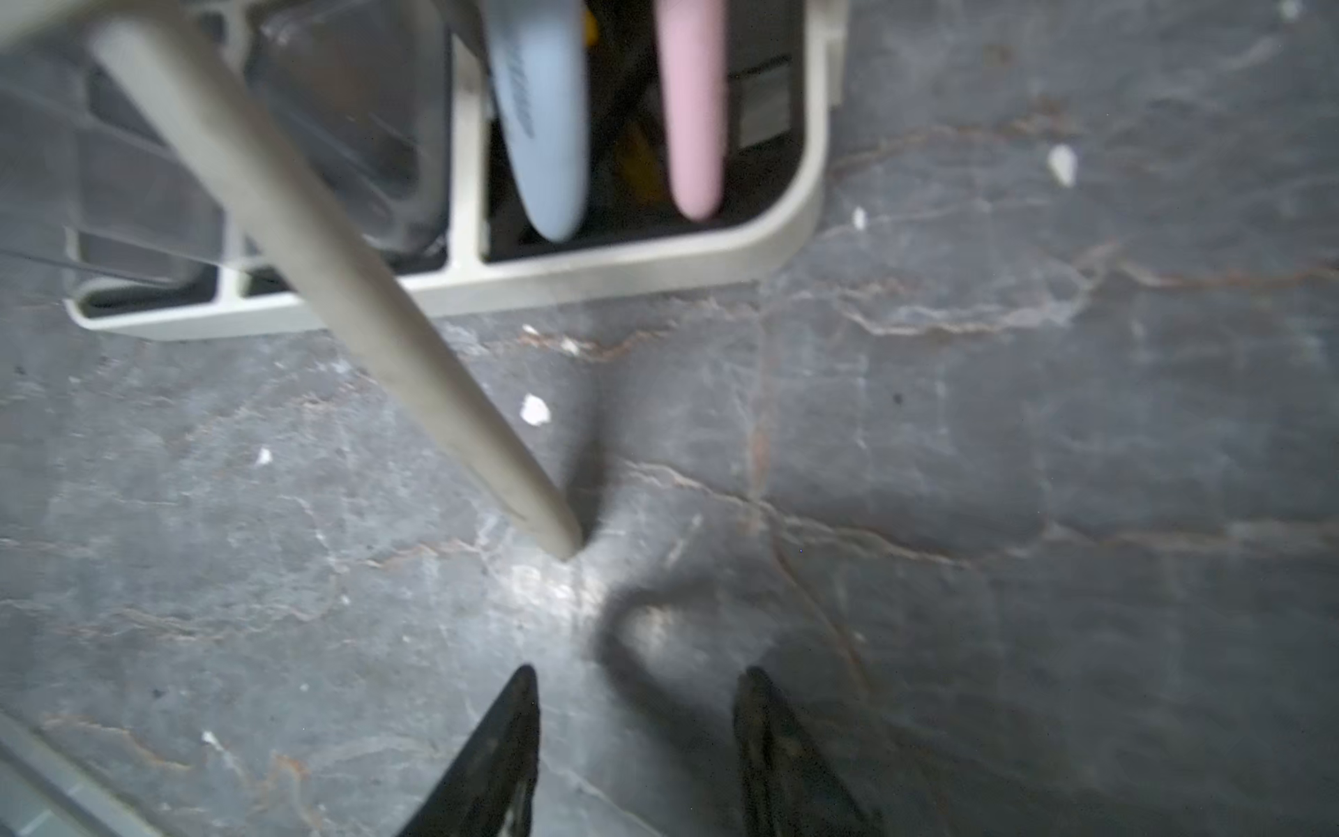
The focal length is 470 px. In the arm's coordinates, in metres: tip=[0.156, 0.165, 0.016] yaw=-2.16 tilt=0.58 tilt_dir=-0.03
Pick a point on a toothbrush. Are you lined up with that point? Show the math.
Toothbrush: at (532, 30)
Where the gripper would land: (661, 666)
Gap right in the picture ≈ -0.006 m
Gap up in the picture ≈ 0.101 m
Picture right, in the arm's axes = (cos(yaw), sin(yaw)) = (cos(-2.16), sin(-2.16)) = (-0.556, -0.831)
Picture up, in the arm's axes = (-sin(yaw), cos(yaw)) = (0.831, -0.556)
Move = gap right · picture right + gap up · picture up = -0.006 · (-0.556, -0.831) + 0.101 · (0.831, -0.556) = (0.087, -0.051) m
Goal = tip + move = (0.156, 0.165) + (0.087, -0.051) = (0.243, 0.114) m
Distance to move = √(0.087² + (-0.051)²) = 0.101 m
Lined up (within 0.02 m)? 0.101 ≥ 0.02, so no
